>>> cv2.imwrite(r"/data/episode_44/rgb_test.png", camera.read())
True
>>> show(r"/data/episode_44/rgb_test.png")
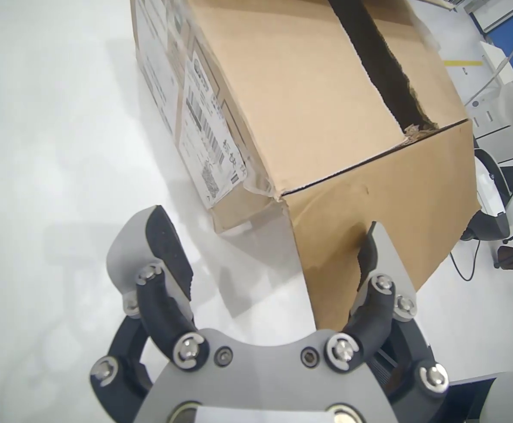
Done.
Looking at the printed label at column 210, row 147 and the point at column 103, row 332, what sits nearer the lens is the printed label at column 210, row 147.
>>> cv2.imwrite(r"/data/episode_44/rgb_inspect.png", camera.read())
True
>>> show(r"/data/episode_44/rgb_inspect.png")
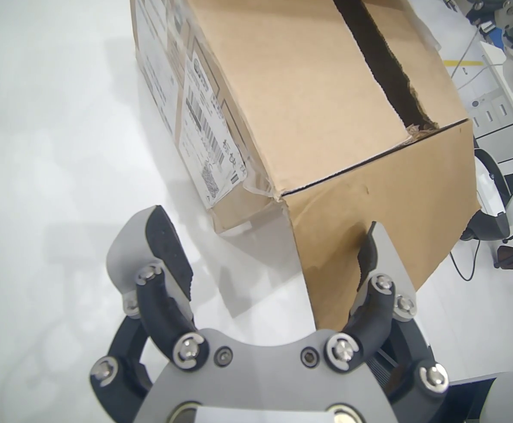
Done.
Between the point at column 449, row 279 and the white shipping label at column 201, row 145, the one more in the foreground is the white shipping label at column 201, row 145.
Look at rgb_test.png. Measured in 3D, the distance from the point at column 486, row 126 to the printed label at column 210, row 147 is 126.2 inches.
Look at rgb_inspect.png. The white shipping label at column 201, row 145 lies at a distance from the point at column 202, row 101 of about 1.5 inches.
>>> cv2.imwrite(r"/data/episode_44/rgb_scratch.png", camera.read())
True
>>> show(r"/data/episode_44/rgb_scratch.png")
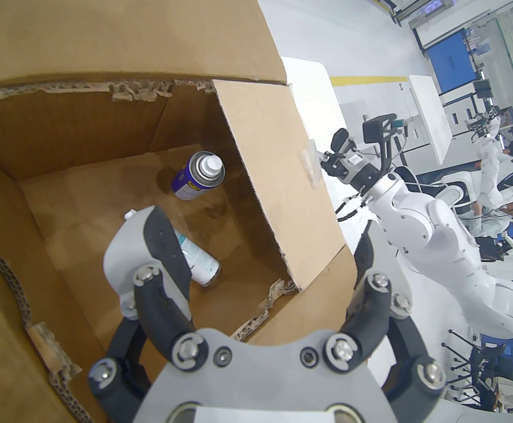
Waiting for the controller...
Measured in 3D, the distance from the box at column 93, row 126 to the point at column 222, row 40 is 5.9 inches.
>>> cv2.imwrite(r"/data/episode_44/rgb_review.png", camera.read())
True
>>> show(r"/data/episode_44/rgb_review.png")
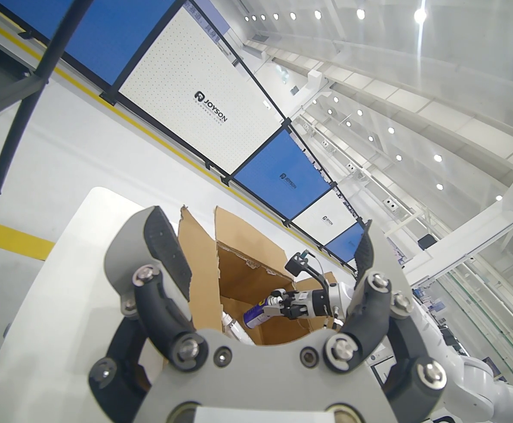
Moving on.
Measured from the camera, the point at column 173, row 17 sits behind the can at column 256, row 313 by 45.2 inches.
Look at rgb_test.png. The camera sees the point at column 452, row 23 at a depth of 113.8 inches.
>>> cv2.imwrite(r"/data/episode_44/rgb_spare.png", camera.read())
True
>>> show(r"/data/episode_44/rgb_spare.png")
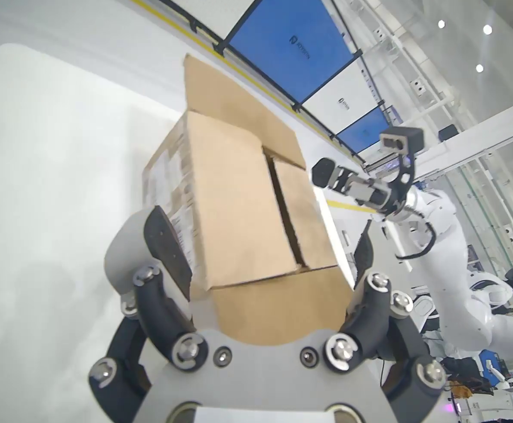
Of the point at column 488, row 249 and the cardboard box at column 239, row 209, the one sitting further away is the point at column 488, row 249.
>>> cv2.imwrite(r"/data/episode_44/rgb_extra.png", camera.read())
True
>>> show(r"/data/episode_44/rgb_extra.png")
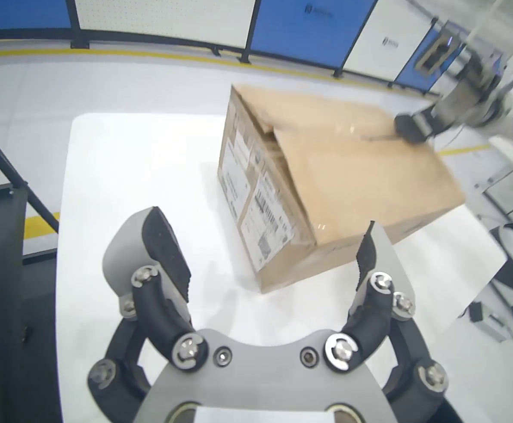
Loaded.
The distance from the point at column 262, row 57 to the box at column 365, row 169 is 104.1 inches.
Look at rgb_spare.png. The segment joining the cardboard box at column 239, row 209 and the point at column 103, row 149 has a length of 10.3 inches.
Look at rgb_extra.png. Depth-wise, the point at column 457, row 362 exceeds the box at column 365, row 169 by 31.7 inches.
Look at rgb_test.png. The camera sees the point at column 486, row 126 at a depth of 75.6 inches.
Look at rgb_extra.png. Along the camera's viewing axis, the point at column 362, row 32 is 93.3 inches out.
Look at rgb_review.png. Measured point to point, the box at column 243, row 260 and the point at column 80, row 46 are 93.5 inches apart.
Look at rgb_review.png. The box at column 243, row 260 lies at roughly 20.5 inches from the camera.
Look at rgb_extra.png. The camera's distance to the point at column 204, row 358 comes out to 2.2 inches.
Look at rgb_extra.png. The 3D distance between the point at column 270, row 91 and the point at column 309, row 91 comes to 93.1 inches.
